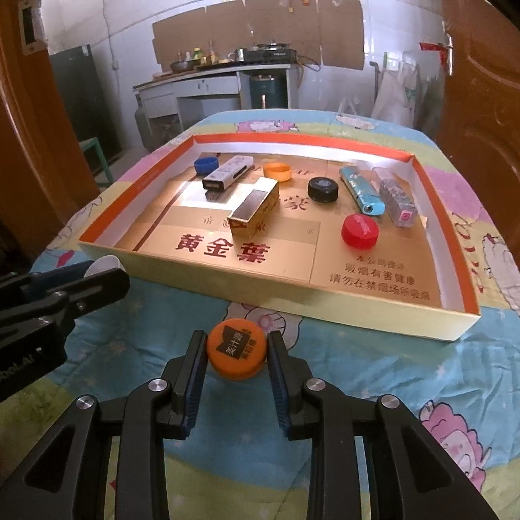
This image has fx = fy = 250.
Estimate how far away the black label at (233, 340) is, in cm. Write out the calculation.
Actual span ≈ 1.3 cm
Opposite edges: (228, 355), (237, 330)
Apparent span = √((237 − 228)² + (355 − 330)²) = 27 px
Depth = focal length × actual span ÷ apparent span = 250 × 1.3 ÷ 27 = 12.0 cm
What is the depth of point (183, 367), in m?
0.090
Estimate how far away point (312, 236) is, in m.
0.186
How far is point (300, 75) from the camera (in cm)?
135.4
